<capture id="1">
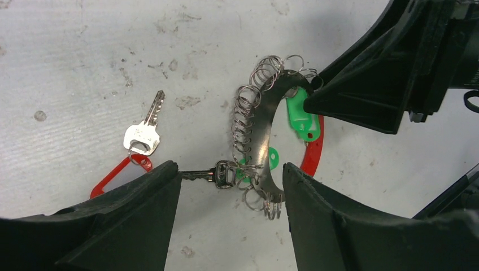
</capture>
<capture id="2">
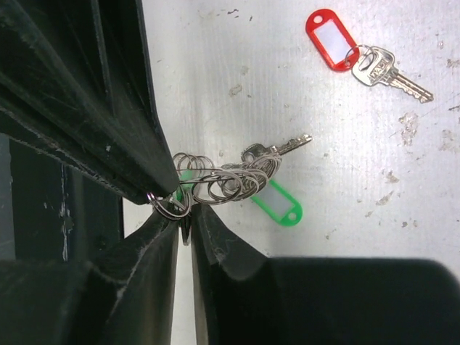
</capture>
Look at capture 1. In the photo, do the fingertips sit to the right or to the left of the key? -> Right
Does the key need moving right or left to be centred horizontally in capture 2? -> Left
